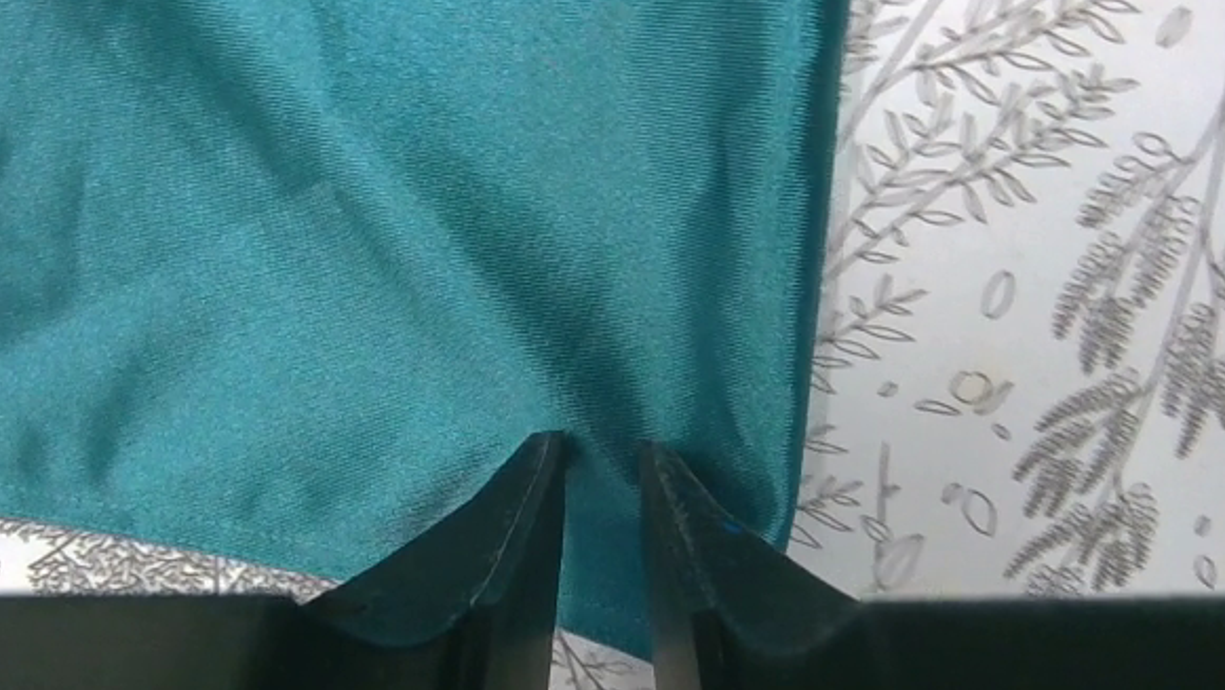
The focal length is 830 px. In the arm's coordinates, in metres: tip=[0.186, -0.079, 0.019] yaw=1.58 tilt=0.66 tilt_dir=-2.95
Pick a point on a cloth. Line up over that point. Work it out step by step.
Cloth: pixel (374, 163)
Where the gripper would land: (599, 455)
Gap right in the picture ~ -0.039 m
Gap up in the picture ~ 0.051 m
Picture right, in the arm's axes = (cos(yaw), sin(yaw)) = (cos(1.58), sin(1.58)) = (-0.009, 1.000)
Picture up, in the arm's axes = (-sin(yaw), cos(yaw)) = (-1.000, -0.009)
Move = gap right * picture right + gap up * picture up = -0.039 * (-0.009, 1.000) + 0.051 * (-1.000, -0.009) = (-0.051, -0.039) m
New position = tip + move = (0.186, -0.079) + (-0.051, -0.039) = (0.135, -0.118) m
Distance to move = sqrt((-0.051)**2 + (-0.039)**2) = 0.064 m
Lined up already (within 0.02 m)? 0.064 >= 0.02, so no
